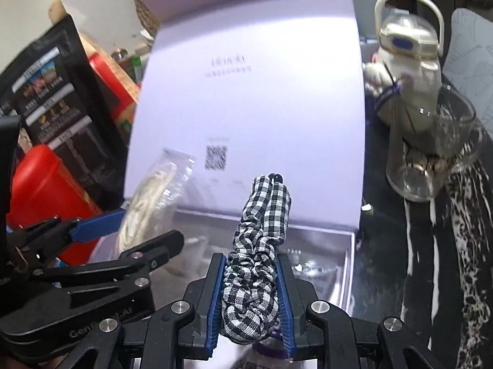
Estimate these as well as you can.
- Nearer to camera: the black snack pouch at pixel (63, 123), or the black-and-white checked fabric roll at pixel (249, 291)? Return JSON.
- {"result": "black-and-white checked fabric roll"}
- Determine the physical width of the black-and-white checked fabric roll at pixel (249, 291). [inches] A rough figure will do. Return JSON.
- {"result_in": 1}
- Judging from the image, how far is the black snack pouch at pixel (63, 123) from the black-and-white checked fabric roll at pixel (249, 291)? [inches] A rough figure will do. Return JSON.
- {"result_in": 11}
